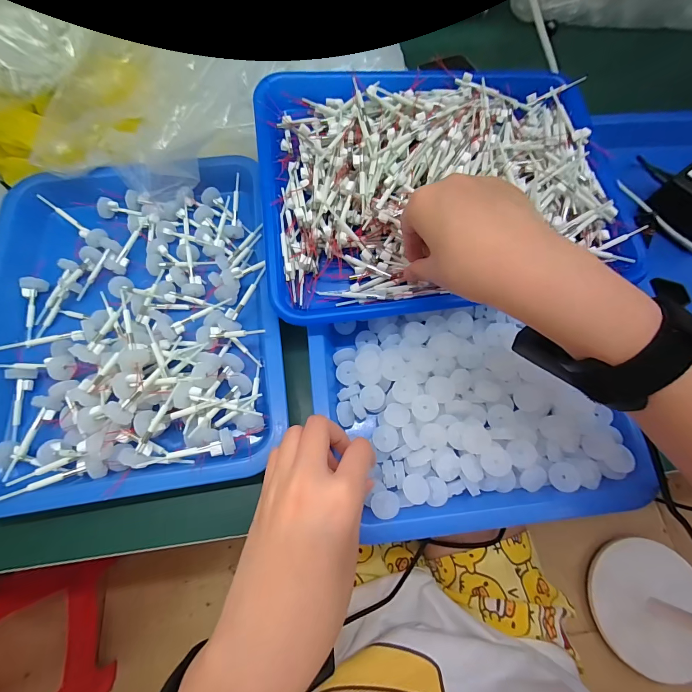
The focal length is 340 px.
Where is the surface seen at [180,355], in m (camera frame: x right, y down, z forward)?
(-0.138, 0.008, 0.281)

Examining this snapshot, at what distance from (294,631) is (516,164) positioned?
37.5cm

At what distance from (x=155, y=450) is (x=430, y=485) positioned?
0.215 metres

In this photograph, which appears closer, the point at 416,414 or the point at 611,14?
the point at 416,414

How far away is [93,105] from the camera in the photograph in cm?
34.0

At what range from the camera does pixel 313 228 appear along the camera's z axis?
28.6 centimetres

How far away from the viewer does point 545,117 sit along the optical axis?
1.106ft

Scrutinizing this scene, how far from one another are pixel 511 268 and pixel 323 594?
0.189 meters

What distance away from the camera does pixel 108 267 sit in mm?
337

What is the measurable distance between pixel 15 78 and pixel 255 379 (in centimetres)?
35.0

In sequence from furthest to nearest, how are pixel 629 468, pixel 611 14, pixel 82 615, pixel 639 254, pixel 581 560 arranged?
pixel 581 560
pixel 82 615
pixel 611 14
pixel 639 254
pixel 629 468

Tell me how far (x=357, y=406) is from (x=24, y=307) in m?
0.333

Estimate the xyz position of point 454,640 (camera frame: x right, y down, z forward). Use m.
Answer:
(0.110, 0.298, 0.342)

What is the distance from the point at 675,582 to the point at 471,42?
1424 mm

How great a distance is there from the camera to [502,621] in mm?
364

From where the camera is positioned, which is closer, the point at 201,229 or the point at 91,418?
the point at 91,418

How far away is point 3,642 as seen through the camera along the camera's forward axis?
0.822 meters

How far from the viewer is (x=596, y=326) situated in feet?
0.530

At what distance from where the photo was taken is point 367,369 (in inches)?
11.12

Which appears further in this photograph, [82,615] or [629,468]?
[82,615]

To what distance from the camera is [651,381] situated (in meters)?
0.163

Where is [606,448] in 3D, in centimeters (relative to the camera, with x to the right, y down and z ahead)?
(20.4, 8.0, 26.4)

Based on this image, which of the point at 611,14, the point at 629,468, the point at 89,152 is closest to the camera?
the point at 629,468
